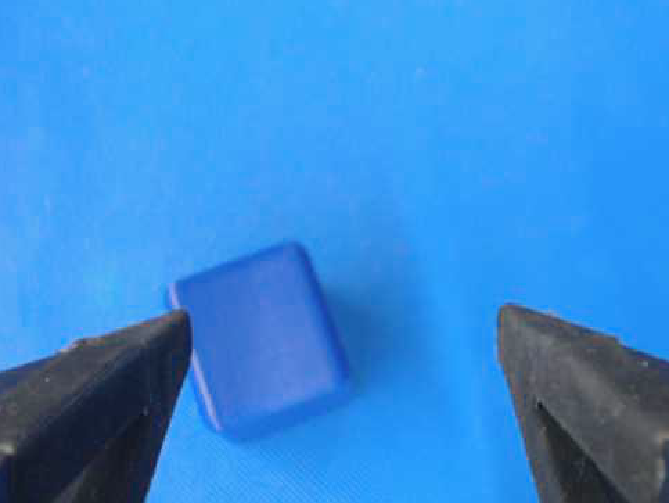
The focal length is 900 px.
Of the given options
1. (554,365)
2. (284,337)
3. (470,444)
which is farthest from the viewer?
(470,444)

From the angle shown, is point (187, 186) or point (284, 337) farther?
point (187, 186)

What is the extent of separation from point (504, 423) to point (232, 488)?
8.6cm

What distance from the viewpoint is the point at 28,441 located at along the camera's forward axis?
3.68 inches

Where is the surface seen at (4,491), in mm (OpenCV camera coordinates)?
(-33, 24, 89)

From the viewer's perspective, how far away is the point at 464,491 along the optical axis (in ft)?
0.879

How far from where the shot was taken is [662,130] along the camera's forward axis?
0.297 metres

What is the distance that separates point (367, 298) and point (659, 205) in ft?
0.326

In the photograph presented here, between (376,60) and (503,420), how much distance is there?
5.04 inches

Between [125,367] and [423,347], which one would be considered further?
[423,347]

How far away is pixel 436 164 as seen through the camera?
0.299 m

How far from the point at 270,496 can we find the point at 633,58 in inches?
7.34

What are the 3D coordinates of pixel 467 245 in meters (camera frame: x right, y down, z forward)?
(0.043, -0.002, 0.291)

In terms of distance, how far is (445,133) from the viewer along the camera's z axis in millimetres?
301

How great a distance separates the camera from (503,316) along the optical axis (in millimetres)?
147

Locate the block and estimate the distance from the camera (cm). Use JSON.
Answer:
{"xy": [262, 342], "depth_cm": 22.7}

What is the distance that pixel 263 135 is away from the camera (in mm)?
303

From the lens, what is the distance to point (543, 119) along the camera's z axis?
301 mm
